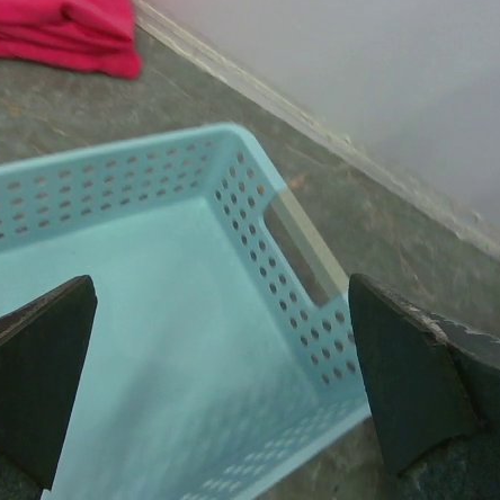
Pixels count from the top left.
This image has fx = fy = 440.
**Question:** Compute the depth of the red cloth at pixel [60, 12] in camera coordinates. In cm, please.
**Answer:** 36.9

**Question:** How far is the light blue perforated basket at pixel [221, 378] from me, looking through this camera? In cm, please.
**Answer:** 30.4

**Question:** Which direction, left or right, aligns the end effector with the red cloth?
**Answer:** left

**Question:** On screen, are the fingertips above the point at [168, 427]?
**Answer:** yes

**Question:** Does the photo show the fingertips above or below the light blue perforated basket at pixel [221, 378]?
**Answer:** above

